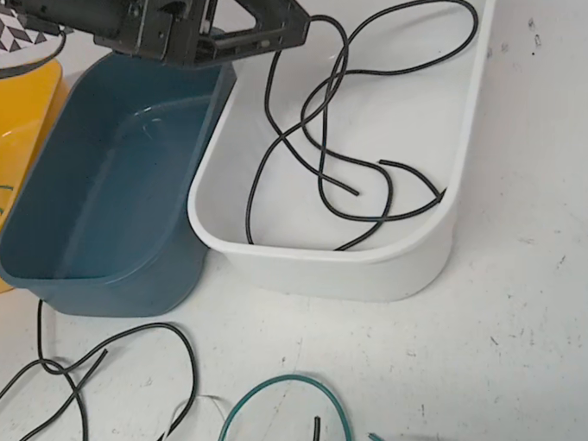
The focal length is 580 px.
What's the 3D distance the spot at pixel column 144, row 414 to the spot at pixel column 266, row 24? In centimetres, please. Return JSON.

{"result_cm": 24.4}

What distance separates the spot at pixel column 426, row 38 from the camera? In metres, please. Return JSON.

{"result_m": 0.454}

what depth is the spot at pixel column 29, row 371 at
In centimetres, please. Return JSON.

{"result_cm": 43.7}

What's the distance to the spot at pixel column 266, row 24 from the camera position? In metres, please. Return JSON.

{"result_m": 0.297}

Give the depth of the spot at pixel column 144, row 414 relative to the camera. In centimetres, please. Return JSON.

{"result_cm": 37.5}

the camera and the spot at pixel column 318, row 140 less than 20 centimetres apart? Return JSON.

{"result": false}

